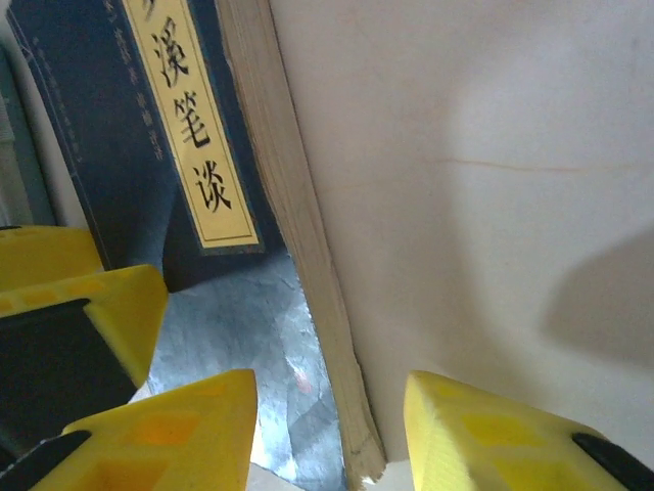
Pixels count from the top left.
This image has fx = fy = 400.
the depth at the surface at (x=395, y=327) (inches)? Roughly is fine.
4 inches
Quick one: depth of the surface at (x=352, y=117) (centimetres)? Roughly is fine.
9 centimetres
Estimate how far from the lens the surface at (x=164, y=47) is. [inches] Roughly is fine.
4 inches
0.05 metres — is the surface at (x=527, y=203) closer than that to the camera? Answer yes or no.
no
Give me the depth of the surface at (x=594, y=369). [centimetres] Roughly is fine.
8 centimetres
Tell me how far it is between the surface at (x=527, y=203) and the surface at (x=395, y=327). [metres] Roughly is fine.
0.05 metres
